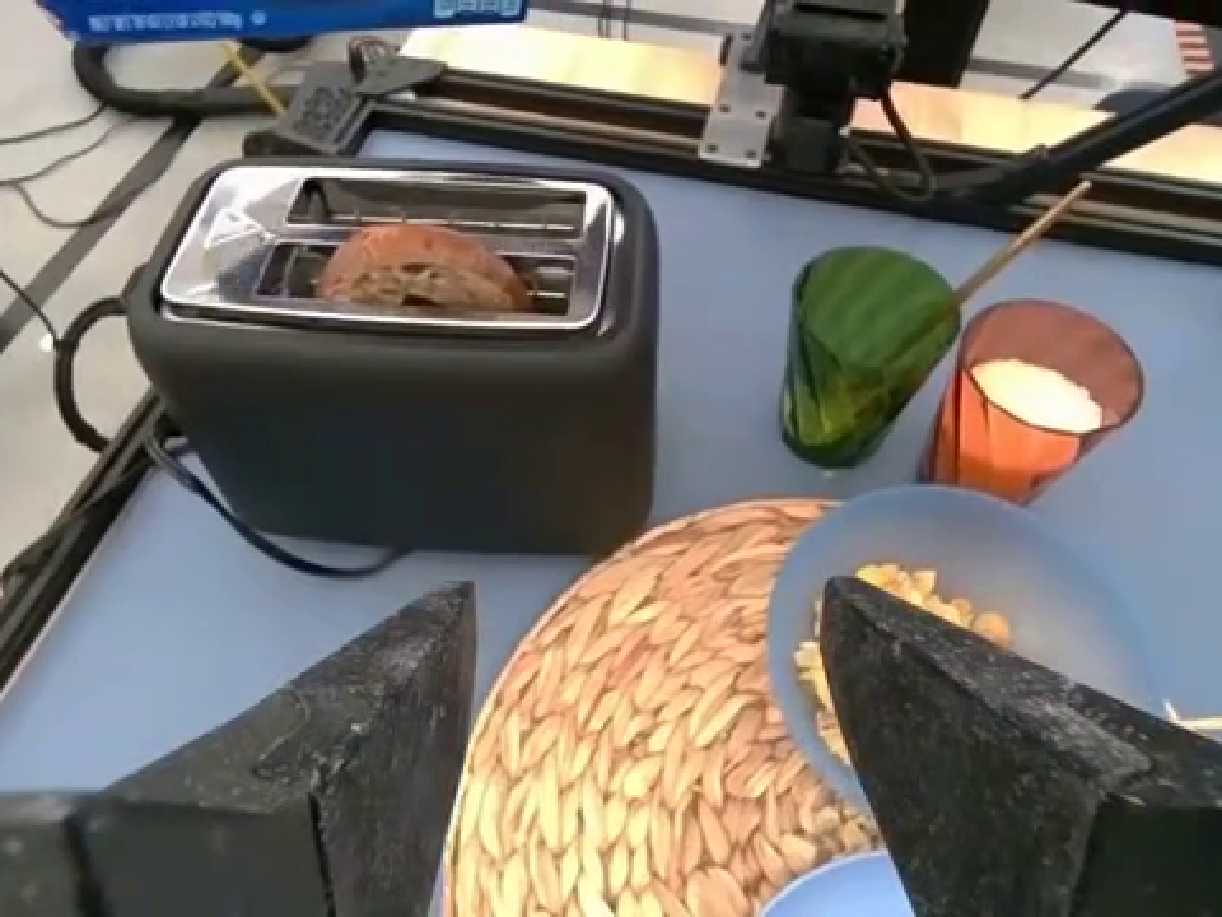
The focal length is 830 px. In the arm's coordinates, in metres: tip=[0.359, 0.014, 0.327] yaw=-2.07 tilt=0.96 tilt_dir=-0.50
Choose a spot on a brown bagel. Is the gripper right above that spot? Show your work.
Brown bagel: pixel (411, 263)
Where the gripper would land: below the image
Offset right in the image: about -0.084 m
Offset up in the image: about 0.213 m
Image right, in the arm's axes = (cos(yaw), sin(yaw)) = (cos(-2.07), sin(-2.07)) = (-0.479, -0.878)
Image up, in the arm's axes = (-sin(yaw), cos(yaw)) = (0.878, -0.479)
Move = offset right * image right + offset up * image up = -0.084 * (-0.479, -0.878) + 0.213 * (0.878, -0.479) = (0.227, -0.028) m
New position = tip + move = (0.359, 0.014) + (0.227, -0.028) = (0.586, -0.014) m
Distance to move = sqrt(0.227^2 + (-0.028)^2) = 0.229 m
Lined up (within 0.02 m)? 0.229 >= 0.02, so no
